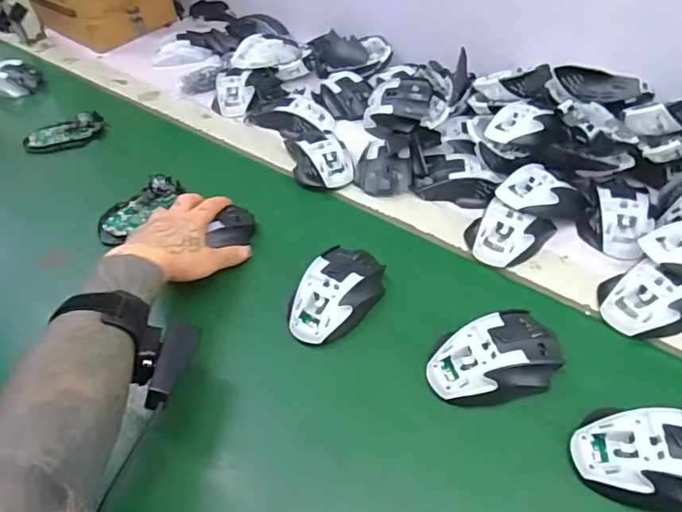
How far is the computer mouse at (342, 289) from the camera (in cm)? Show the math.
Endpoints: (369, 253), (295, 339)
Actual size: about 11.2 cm
Size in the image = sqrt((369 - 295)^2 + (339 - 253)^2) = 113 px
Focal length: about 530 px
Distance = focal length * actual size / size in the image = 530 * 11.2 / 113 = 52.5 cm
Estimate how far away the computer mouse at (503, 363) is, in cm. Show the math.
Endpoints: (425, 377), (558, 341)
Actual size: about 11.9 cm
Size in the image = sqrt((558 - 425)^2 + (377 - 341)^2) = 138 px
Distance = focal length * actual size / size in the image = 530 * 11.9 / 138 = 45.7 cm
